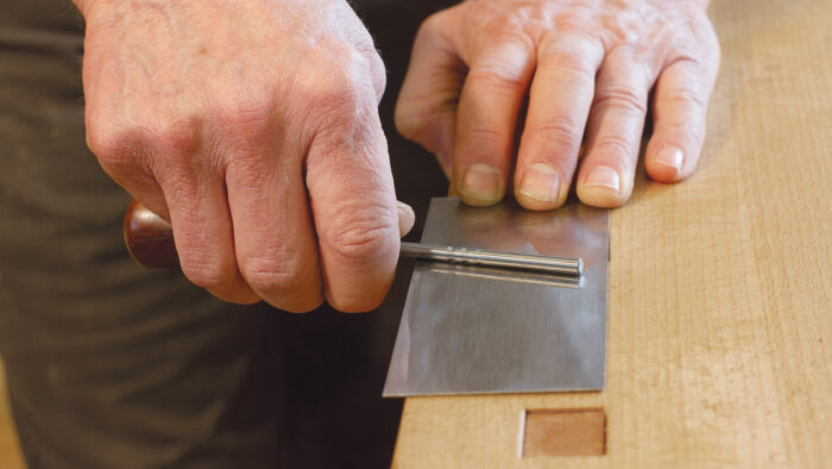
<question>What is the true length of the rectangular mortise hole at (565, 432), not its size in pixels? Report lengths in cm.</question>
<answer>2.2 cm.</answer>
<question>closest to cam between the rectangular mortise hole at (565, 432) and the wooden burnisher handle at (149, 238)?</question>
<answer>The rectangular mortise hole.</answer>
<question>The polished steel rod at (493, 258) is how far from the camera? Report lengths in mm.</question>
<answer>335 mm.</answer>
